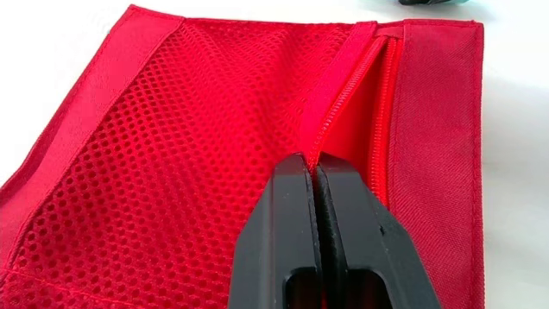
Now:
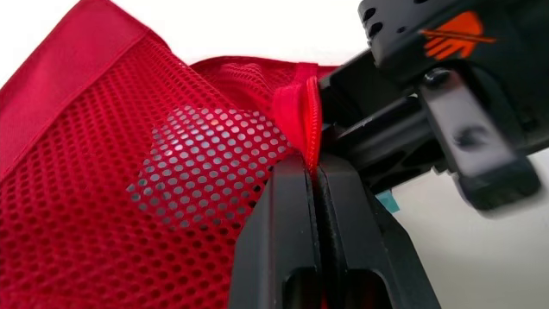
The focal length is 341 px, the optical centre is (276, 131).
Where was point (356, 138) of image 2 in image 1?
moved
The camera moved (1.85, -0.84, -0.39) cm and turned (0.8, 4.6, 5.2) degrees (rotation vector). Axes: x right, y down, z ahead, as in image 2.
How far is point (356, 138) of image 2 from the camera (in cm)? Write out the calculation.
Same point in image 1: it moved, so can't triangulate
Depth by eye ≈ 10.8 cm
